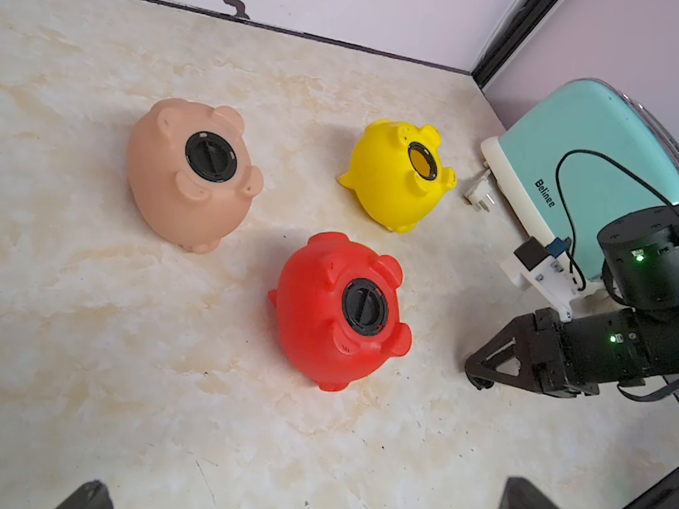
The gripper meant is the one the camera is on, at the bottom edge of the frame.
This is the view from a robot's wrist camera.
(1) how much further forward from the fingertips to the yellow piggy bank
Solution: The along-axis distance from the fingertips to the yellow piggy bank works out to 38.5 centimetres.
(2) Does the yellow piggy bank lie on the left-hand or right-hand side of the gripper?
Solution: The lateral correction needed for the yellow piggy bank is to the right.
